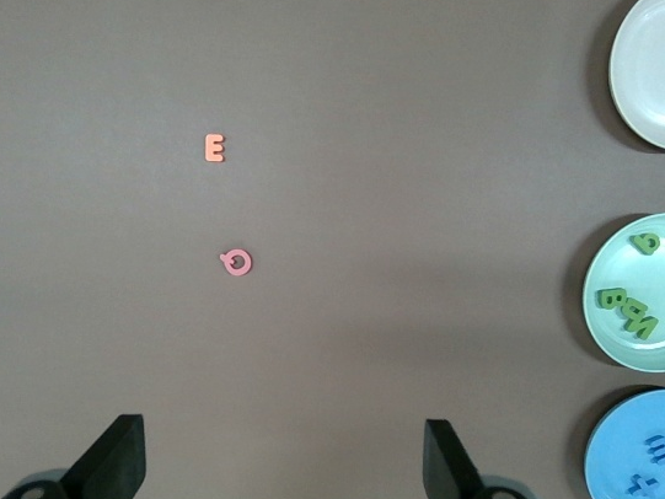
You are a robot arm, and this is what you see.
How far is the spot at 170,487 from where the picture was taken?

610 mm

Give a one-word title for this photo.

Letters

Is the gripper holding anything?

No, the gripper isn't holding or touching anything.

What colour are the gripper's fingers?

The gripper's fingers are black.

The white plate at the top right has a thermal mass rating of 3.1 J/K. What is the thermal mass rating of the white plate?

The white plate's thermal mass rating is 3.1 J/K.

From this vantage point, how far off is the pink letter at 235,263?

584 mm

is the spot at 430,216 further away than 300 mm from cam
Write 1 for yes and 0 for no.

1

